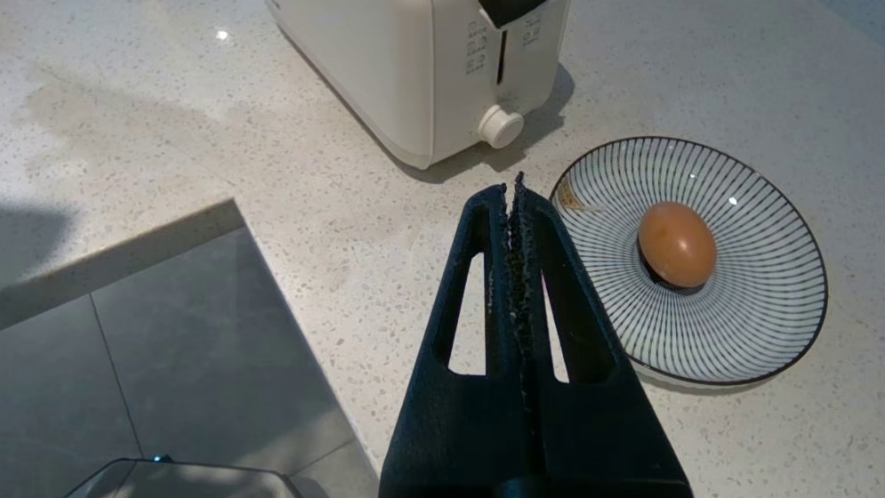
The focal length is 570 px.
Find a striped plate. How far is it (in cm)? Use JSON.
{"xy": [752, 329], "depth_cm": 36.3}
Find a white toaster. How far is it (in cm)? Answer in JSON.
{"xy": [414, 20], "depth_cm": 29.4}
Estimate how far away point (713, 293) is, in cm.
37.8
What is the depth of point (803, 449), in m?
0.33
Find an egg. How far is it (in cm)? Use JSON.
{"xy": [676, 244], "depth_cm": 35.9}
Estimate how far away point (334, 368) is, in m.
0.34
